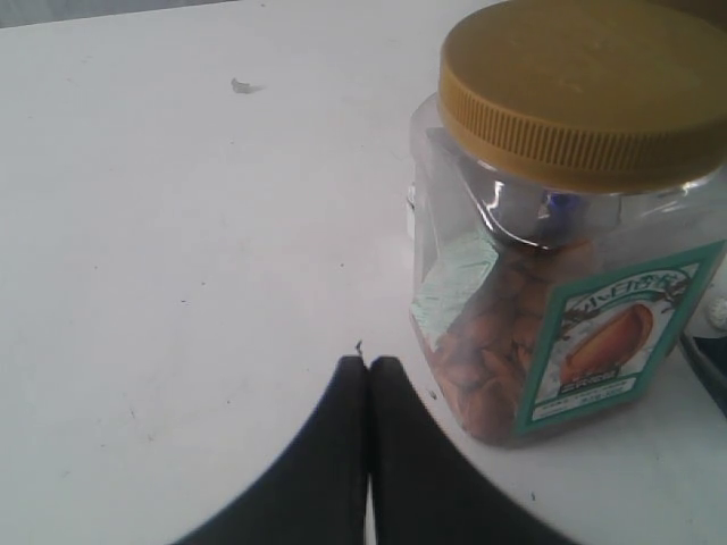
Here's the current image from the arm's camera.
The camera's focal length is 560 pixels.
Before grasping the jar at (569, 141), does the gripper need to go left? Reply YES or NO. NO
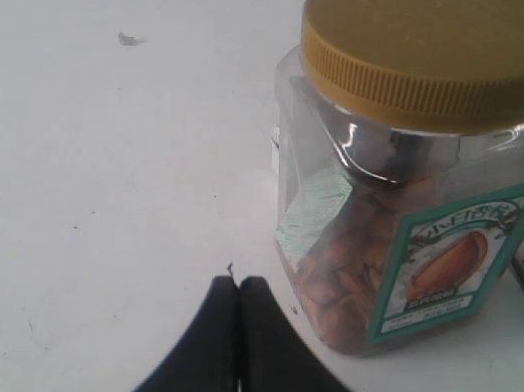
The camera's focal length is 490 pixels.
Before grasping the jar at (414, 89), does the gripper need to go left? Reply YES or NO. NO
